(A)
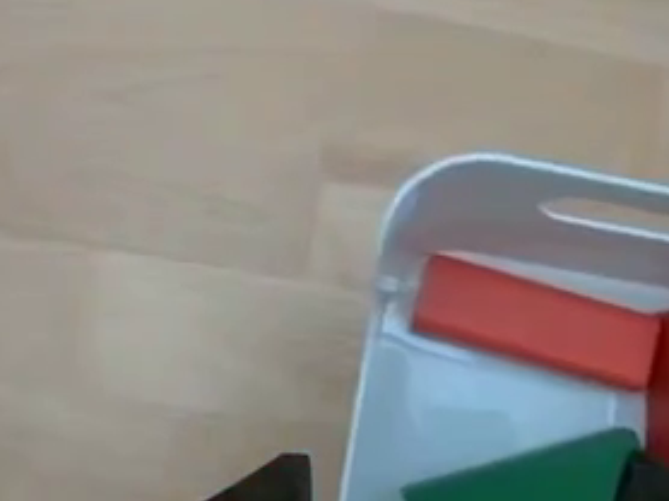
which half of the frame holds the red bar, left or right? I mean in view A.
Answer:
right
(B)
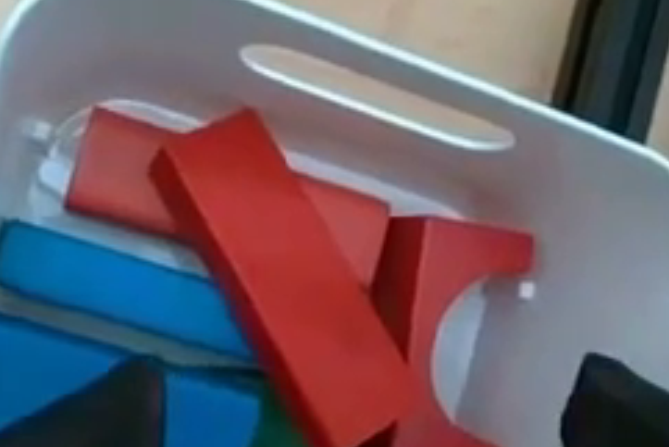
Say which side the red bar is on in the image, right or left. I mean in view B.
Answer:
left
